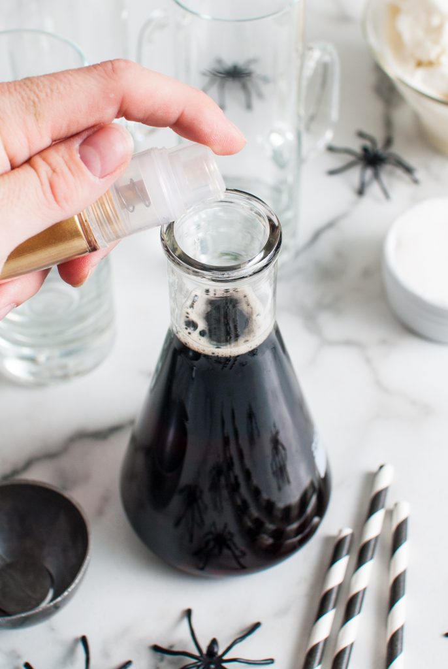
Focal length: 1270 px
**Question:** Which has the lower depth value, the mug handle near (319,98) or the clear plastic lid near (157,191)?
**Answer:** The clear plastic lid.

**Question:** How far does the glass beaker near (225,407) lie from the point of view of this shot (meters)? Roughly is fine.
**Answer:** 0.45 m.

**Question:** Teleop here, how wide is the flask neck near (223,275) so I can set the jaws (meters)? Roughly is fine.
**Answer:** 0.04 m.

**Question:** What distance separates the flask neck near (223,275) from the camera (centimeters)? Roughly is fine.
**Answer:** 41 cm.

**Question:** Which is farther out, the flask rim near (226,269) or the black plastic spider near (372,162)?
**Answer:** The black plastic spider.

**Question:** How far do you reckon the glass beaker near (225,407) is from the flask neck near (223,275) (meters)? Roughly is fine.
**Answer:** 0.06 m.

